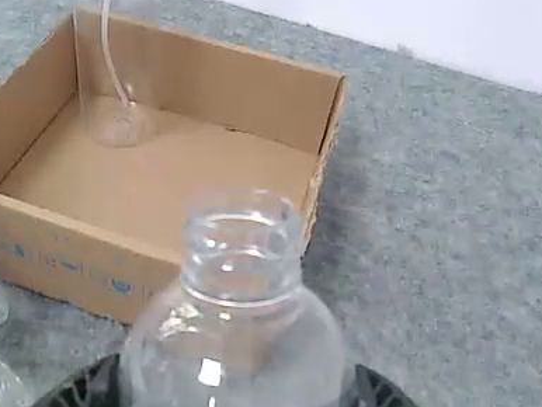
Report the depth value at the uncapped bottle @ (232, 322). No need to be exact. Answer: 12 centimeters
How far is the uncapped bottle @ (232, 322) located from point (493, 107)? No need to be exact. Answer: 34 centimeters
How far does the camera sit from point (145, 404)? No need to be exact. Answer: 12 centimeters
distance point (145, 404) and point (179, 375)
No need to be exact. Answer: 1 centimeter
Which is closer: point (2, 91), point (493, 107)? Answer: point (2, 91)
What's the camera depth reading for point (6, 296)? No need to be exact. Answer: 27 centimeters
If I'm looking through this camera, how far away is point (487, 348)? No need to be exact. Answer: 29 centimeters
